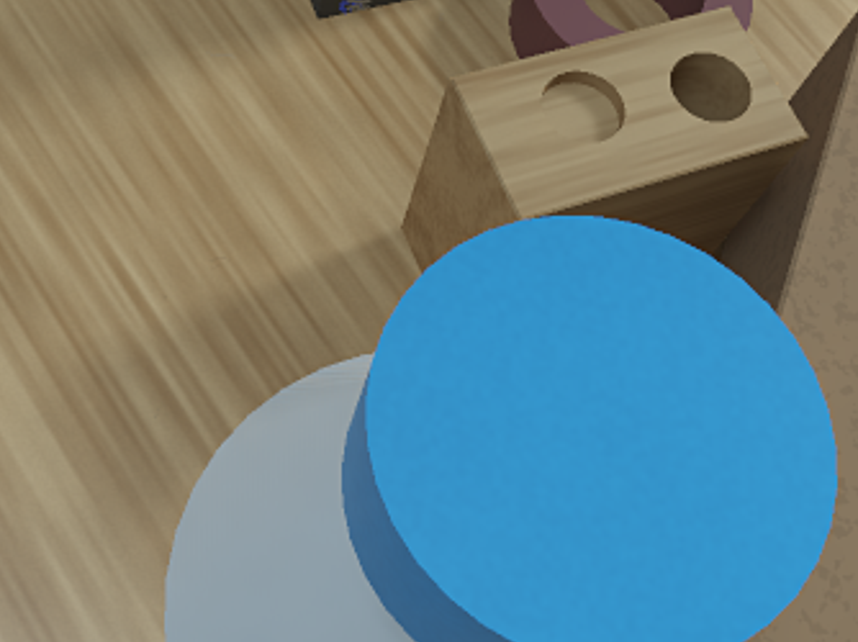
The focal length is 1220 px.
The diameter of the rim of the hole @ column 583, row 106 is 1.6 centimeters.
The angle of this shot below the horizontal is 63°.
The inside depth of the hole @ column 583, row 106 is 0.4 centimeters.
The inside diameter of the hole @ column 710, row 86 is 1.6 centimeters.
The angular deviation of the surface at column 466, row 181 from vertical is 0°.
